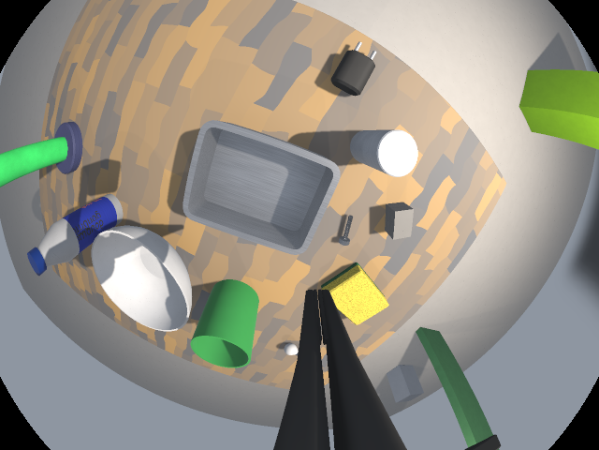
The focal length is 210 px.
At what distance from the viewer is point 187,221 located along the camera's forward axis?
0.829ft

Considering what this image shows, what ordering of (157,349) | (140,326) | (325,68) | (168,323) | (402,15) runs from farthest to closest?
1. (157,349)
2. (402,15)
3. (140,326)
4. (168,323)
5. (325,68)

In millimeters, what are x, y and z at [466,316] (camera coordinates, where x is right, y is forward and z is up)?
(1691, 1493, -924)

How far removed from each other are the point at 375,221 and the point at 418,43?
42.57 inches

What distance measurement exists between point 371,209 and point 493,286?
2220mm

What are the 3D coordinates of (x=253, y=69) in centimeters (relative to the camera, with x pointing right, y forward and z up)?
(-5.1, 18.3, 17.1)

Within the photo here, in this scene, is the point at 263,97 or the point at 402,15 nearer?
the point at 263,97

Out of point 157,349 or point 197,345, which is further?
point 157,349

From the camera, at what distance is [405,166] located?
0.154 metres

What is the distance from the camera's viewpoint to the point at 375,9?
564 millimetres

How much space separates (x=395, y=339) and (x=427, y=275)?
1601 millimetres

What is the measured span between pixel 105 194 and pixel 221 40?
0.279 m

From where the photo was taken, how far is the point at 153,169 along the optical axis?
220 millimetres

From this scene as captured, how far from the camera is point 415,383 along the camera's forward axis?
4.972 ft

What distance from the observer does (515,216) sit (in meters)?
1.051

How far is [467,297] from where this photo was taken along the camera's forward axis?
136.1 cm

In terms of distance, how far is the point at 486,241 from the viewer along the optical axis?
1122mm
